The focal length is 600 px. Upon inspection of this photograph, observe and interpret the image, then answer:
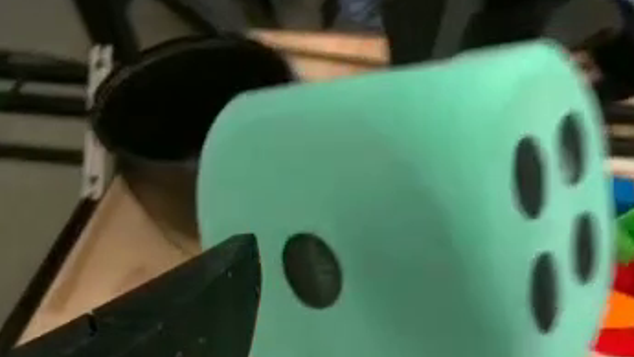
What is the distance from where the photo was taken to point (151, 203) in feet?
1.76

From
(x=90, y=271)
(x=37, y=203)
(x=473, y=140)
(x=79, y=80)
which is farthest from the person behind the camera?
(x=37, y=203)

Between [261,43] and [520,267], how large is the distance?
501mm

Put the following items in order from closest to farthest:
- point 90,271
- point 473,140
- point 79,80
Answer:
point 473,140 < point 90,271 < point 79,80

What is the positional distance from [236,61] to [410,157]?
0.52 meters

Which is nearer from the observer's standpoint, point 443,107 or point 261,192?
point 443,107

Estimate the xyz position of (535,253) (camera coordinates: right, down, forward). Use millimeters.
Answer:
(44, 15, 116)

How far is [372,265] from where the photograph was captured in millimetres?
118

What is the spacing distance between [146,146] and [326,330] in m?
0.51

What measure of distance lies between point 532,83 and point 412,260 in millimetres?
44

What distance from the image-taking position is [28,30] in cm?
251.9

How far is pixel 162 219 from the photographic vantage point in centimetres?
56.2

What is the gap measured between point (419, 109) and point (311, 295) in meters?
0.05

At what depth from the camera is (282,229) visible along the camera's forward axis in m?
0.13

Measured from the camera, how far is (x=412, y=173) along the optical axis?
0.11m

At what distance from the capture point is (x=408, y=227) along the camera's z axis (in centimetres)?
11.1

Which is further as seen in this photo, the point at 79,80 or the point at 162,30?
the point at 79,80

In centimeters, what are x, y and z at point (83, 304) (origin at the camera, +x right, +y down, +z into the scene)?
(-20.0, 11.0, 56.9)

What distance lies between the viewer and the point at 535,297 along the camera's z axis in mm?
115

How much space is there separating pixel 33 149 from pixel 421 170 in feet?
6.72

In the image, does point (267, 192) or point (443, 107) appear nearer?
point (443, 107)

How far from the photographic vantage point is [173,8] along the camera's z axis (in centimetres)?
59.3

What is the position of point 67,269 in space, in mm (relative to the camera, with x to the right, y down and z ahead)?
(-225, 83, 598)
